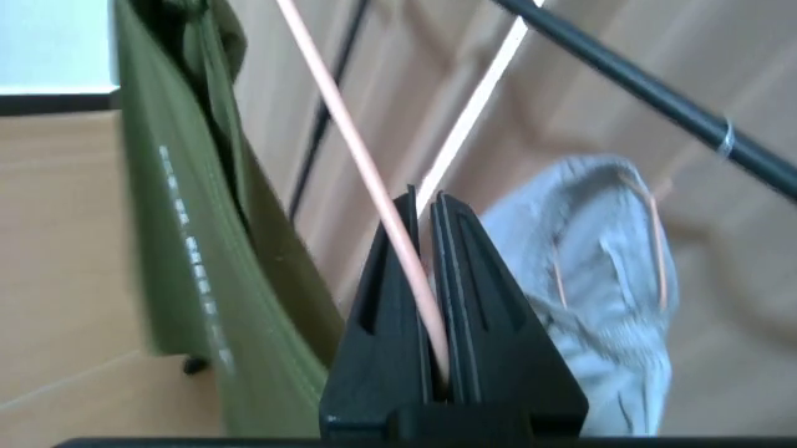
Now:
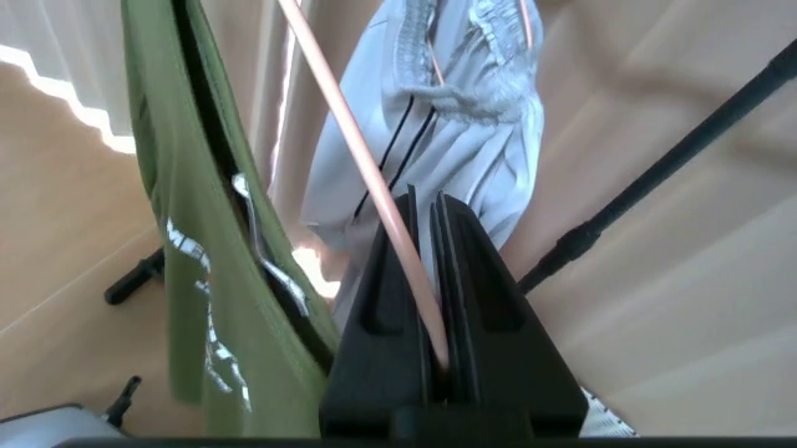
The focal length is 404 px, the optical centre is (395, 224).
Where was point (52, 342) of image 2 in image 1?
[127, 393]
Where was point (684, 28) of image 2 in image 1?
out of view
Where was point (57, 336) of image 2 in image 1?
[133, 388]
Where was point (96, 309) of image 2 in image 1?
[172, 372]
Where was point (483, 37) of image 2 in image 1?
[612, 266]
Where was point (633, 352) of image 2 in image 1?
out of view
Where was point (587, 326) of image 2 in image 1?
out of view
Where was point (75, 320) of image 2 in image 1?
[152, 377]
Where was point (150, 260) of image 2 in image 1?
hidden
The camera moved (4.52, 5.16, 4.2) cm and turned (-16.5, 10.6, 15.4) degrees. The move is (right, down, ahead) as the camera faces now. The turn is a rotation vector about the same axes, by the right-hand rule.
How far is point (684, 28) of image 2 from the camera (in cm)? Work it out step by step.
Same point in image 1: out of view, so can't triangulate
Depth by eye ≈ 47.6 cm
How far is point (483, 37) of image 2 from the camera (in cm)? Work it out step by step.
Same point in image 1: (612, 266)
Lens distortion: small
Corrected for the turn = (612, 266) rotated by (16.5, -10.6, -15.4) degrees = (517, 104)
Parallax in y = 104 - 37 = 67 px
Pixels from centre = 104 - 224 = -120 px
Depth = (focal length × move down - pixels from centre × move ahead) / parallax = (404 × 5.16 - (-120) × 4.2) / 67 = (2084.64 - (-504)) / 67 = 2588.64 / 67 = 38.6 cm
